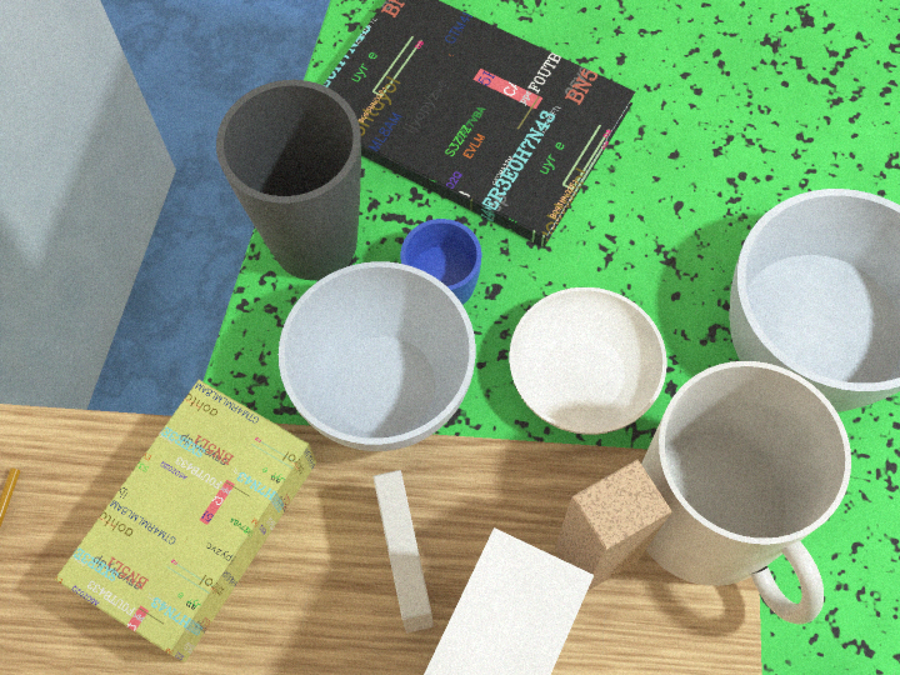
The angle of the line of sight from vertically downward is 23°.
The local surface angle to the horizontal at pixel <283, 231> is 84°.
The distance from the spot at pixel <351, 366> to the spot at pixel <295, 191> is 11.4 centimetres.
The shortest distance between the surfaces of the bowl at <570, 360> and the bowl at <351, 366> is 2.4 centimetres.
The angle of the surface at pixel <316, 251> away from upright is 6°.
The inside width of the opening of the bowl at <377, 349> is 9.9 centimetres.
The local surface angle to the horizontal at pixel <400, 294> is 72°.
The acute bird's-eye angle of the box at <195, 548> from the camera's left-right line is 59°.
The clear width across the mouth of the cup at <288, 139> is 6.8 centimetres.
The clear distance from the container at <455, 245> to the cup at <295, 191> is 2.9 centimetres.
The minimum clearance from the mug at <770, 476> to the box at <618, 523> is 0.6 centimetres.
